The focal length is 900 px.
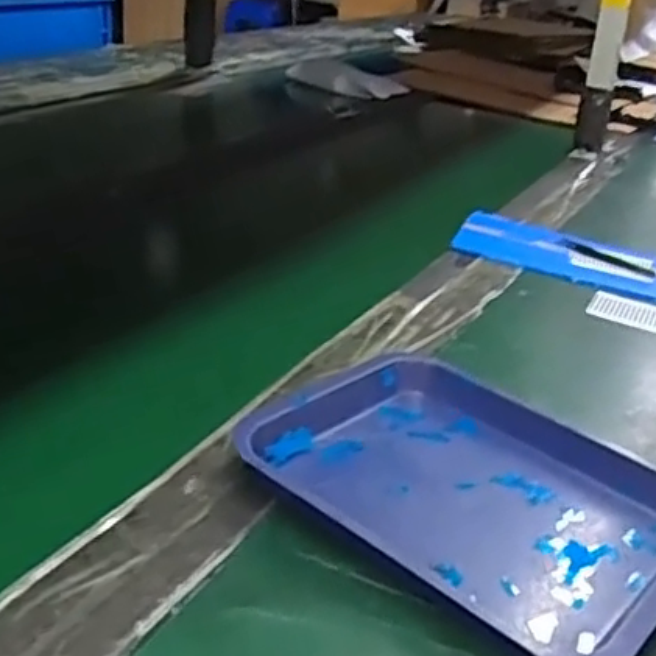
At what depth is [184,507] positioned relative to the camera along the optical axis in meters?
0.591

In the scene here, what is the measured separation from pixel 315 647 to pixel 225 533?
0.327 feet

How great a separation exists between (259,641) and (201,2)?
1614mm

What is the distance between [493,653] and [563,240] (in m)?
0.682

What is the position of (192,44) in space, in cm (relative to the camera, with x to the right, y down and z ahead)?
(-28.8, -60.2, 189.3)

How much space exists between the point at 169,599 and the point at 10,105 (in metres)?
1.209

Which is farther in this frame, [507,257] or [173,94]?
[173,94]

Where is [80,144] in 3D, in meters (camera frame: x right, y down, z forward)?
(-0.470, -0.350, 1.721)

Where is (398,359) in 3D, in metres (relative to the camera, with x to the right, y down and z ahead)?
(0.057, 0.025, 0.731)

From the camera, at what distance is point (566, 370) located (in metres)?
0.853

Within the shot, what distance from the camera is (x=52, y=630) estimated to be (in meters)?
0.490

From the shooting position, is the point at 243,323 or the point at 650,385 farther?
the point at 243,323

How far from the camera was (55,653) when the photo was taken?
48.2 centimetres

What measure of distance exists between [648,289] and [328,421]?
518 millimetres

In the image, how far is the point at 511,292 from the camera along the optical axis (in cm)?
95.9

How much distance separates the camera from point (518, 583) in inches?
21.68

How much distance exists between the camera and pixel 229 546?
565 millimetres

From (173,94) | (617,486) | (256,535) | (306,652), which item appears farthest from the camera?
(173,94)

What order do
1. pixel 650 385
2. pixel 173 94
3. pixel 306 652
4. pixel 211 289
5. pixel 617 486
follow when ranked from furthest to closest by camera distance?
1. pixel 211 289
2. pixel 173 94
3. pixel 650 385
4. pixel 617 486
5. pixel 306 652

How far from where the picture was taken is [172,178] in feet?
6.632

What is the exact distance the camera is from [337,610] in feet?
1.729

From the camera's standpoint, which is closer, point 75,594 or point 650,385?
point 75,594

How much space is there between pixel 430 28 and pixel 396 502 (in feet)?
7.568
